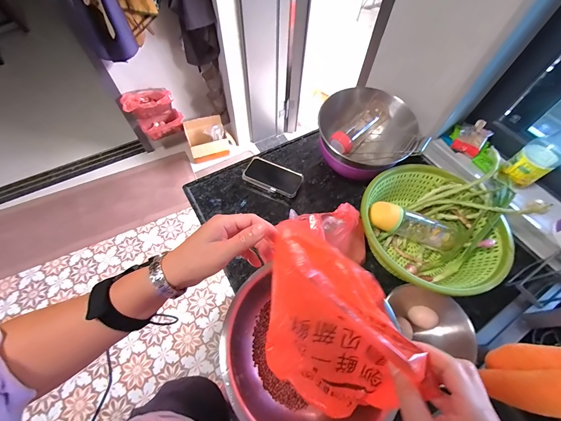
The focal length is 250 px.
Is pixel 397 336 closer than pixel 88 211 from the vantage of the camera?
Yes

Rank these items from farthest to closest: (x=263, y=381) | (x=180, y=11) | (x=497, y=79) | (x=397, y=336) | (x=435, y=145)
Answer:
(x=180, y=11)
(x=435, y=145)
(x=497, y=79)
(x=263, y=381)
(x=397, y=336)

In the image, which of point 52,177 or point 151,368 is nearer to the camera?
point 151,368

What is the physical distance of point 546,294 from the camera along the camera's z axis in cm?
45.8

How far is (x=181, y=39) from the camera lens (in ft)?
4.551

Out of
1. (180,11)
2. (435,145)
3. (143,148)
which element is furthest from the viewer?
(143,148)

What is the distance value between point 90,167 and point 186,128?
75.9 centimetres

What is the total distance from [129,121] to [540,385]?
1.952 metres

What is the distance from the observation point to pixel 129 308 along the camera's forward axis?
0.273 meters

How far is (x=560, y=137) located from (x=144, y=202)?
1.877 metres

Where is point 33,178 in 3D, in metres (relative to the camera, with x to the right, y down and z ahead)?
(-1.679, -0.219, 1.697)

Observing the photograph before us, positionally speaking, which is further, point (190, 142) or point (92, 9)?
point (190, 142)

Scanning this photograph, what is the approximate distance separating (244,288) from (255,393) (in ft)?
0.600

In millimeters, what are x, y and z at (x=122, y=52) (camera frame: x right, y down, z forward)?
(-730, -727, 1150)

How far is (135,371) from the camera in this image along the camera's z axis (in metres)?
1.181

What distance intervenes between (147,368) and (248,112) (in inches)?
61.52

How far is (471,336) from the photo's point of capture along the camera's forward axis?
0.436 metres

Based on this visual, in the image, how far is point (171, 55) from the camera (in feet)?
4.779

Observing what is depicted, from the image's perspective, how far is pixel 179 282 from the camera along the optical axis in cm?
27.5

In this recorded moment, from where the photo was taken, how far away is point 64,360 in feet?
0.892

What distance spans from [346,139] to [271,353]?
50.9 centimetres

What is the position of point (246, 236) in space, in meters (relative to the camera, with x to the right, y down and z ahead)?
(-0.038, 0.029, 0.282)

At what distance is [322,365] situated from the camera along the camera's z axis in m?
0.278
